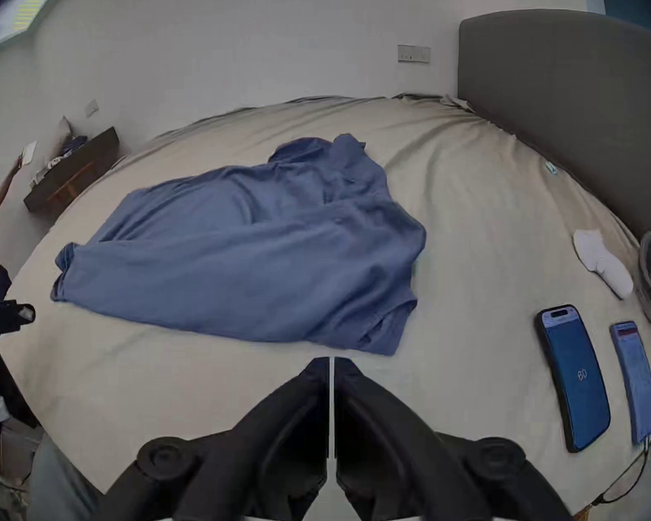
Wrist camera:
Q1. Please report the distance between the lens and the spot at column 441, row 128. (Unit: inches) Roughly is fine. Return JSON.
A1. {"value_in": 23}

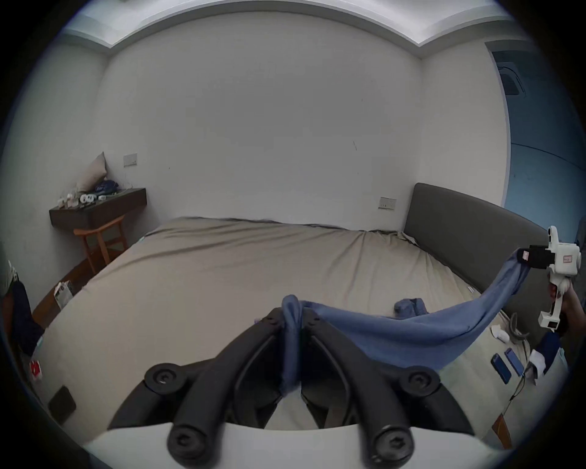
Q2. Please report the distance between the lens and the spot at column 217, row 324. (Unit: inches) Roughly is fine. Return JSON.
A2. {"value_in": 16}

